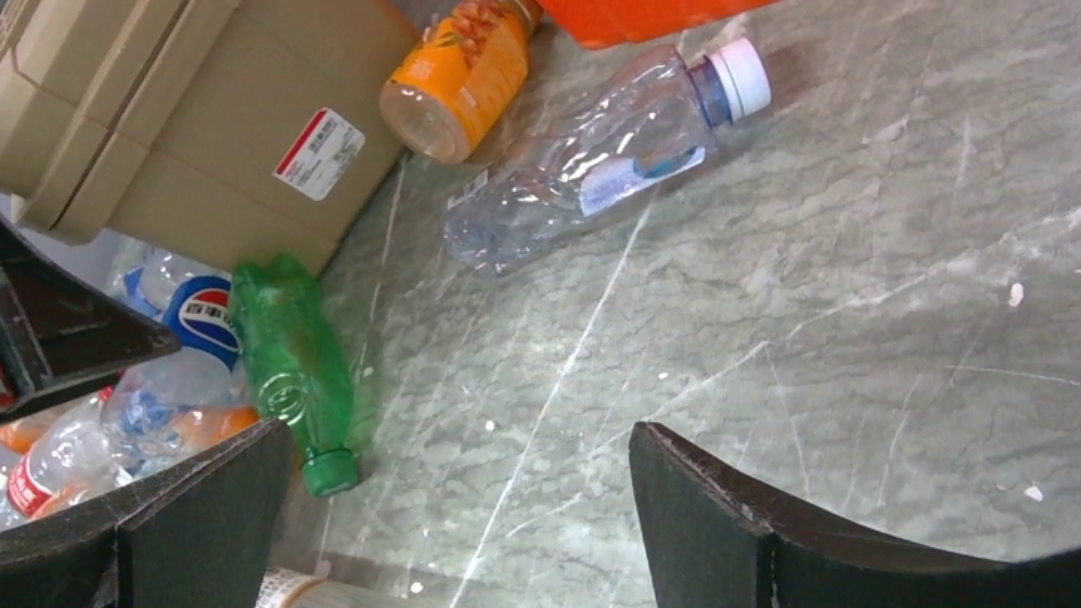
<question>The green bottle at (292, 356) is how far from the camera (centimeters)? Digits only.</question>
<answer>39.0</answer>
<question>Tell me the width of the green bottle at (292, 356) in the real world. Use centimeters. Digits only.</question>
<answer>6.1</answer>
